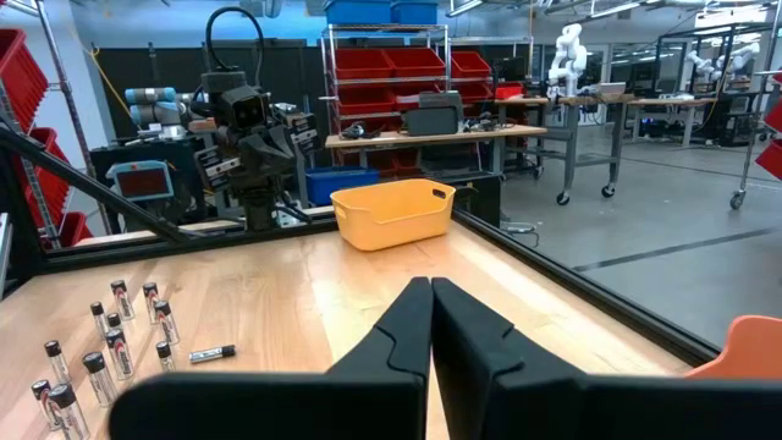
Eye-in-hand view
The hand-frame displacement from the fingertips to the battery near <115, 336> is 26.9 cm left, 17.1 cm down and 20.8 cm forward.
